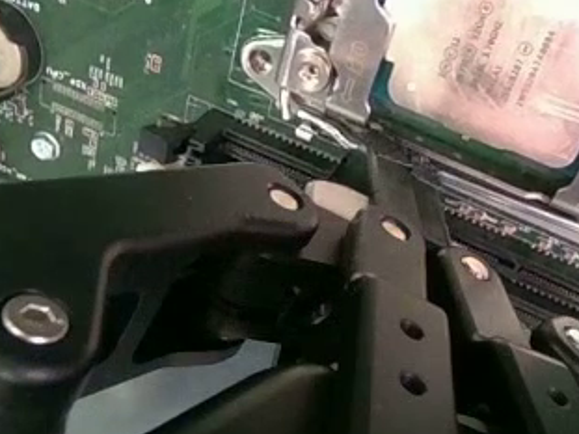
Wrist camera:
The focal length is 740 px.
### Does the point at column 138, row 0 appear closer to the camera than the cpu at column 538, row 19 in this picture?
No.

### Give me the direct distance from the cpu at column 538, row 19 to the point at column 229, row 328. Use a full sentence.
The point at column 229, row 328 lies at a distance from the cpu at column 538, row 19 of about 7 centimeters.

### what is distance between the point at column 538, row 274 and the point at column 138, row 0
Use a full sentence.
The Euclidean distance from the point at column 538, row 274 to the point at column 138, row 0 measures 10 centimeters.

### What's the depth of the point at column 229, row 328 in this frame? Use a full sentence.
The z-distance from the camera to the point at column 229, row 328 is 11 centimeters.

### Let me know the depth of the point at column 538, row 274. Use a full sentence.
As far as I can tell, the point at column 538, row 274 is 16 centimeters from the camera.

